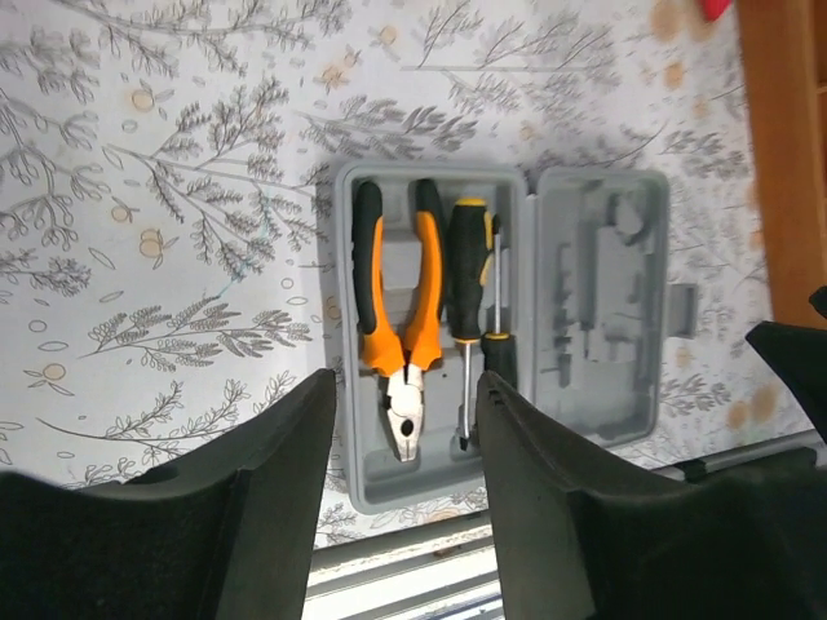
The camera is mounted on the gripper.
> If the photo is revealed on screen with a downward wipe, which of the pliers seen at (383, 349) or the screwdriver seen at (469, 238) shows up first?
the screwdriver
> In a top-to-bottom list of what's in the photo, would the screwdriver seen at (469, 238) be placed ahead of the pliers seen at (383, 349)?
yes
